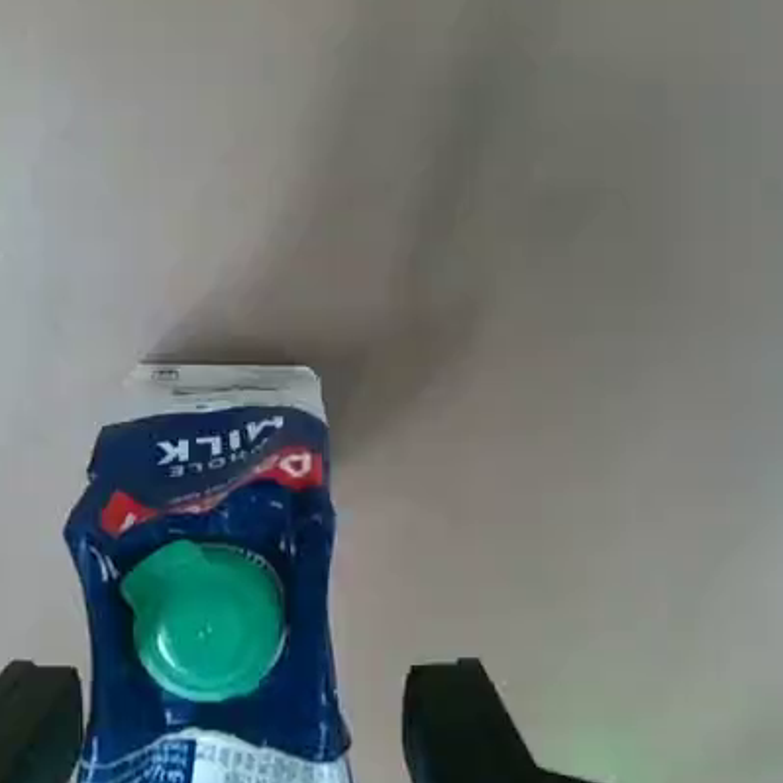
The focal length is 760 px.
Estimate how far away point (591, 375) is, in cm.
34.7
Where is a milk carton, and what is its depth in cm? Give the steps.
Pixel: (210, 625)
Edges: (87, 605), (327, 604)
Size in pixels = √((327 − 87)² + (605 − 604)²) = 240 px
True size ≈ 5.1 cm
Distance from the camera = focal length × true size ÷ size in pixels = 760 × 5.1 ÷ 240 = 16.1 cm
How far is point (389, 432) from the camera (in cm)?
34.9
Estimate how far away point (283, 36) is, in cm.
29.3
